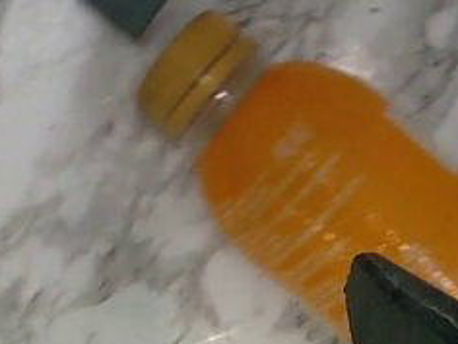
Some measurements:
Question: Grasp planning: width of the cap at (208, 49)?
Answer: approximately 1.9 centimeters

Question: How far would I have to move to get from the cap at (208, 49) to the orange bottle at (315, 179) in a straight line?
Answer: approximately 4.8 centimeters

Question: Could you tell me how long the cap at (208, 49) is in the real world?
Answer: approximately 3.8 centimeters

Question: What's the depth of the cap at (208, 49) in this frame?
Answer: approximately 21.9 centimeters

